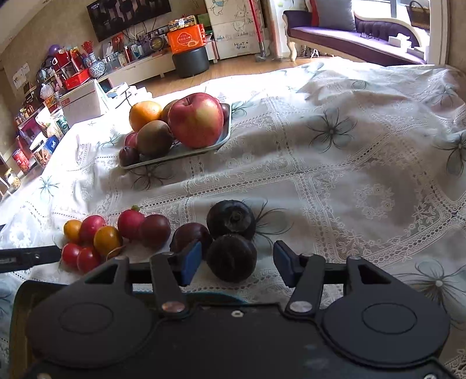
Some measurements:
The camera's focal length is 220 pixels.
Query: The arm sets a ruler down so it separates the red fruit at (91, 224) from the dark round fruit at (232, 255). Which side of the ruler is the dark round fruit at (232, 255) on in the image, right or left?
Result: right
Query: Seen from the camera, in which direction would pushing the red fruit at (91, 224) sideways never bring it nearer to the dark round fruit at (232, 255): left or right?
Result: left
